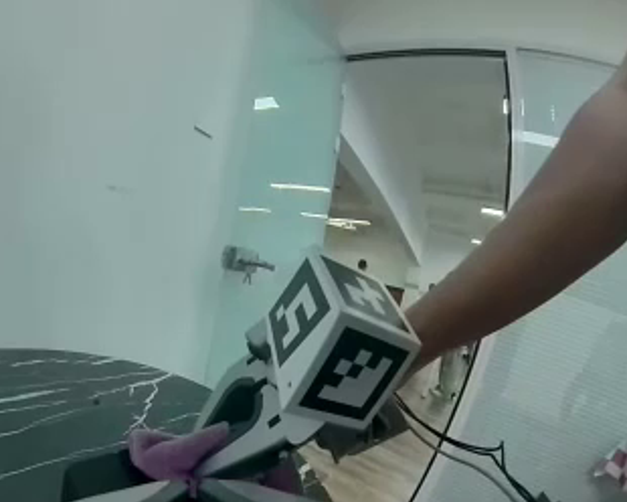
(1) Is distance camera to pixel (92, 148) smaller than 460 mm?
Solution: no
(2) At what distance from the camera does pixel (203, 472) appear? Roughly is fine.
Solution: That's 184 mm.
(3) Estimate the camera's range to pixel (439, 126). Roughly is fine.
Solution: About 3433 mm.
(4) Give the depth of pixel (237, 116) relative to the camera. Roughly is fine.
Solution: Maybe 1150 mm.
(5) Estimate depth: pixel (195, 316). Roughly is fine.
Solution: Looks like 1020 mm.
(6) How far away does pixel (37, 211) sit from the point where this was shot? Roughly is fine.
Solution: 517 mm from the camera.
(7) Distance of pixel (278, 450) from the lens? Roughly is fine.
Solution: Close to 183 mm.
